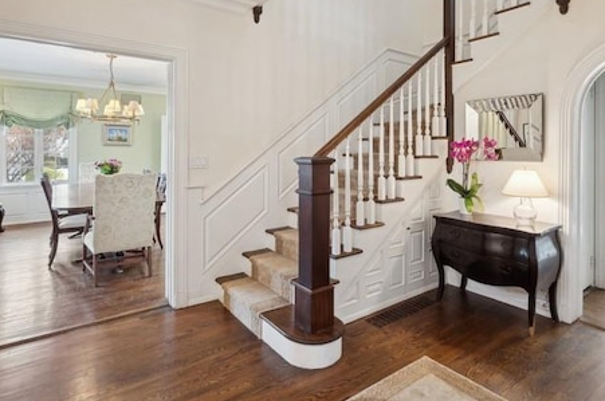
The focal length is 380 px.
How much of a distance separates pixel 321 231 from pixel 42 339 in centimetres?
214

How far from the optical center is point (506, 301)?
339cm

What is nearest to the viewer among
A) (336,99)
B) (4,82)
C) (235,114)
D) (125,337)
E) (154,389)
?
(154,389)

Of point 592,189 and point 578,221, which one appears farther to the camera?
point 592,189

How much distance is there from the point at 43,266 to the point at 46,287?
0.85 m

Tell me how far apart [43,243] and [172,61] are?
4.03m

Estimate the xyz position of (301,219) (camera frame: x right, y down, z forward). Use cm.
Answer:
(-1, 12, 251)

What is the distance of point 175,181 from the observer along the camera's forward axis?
3208 mm

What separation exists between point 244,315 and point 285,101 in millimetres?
2080

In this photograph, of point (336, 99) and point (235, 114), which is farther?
point (336, 99)

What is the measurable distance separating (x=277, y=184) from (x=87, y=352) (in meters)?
2.03

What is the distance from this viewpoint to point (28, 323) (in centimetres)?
305

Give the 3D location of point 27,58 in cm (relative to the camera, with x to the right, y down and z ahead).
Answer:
(-412, -215, 575)

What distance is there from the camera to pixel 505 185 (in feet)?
10.7

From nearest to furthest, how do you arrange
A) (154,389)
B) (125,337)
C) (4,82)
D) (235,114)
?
(154,389) → (125,337) → (235,114) → (4,82)

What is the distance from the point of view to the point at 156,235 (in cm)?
519

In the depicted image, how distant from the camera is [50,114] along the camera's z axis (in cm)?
703

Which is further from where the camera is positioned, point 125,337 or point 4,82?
point 4,82

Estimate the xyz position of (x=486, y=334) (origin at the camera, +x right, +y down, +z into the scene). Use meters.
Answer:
(1.37, 0.99, 2.84)

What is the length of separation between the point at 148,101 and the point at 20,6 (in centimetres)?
577

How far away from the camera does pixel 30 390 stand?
7.38 feet

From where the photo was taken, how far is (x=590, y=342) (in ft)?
8.76

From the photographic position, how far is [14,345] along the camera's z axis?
108 inches
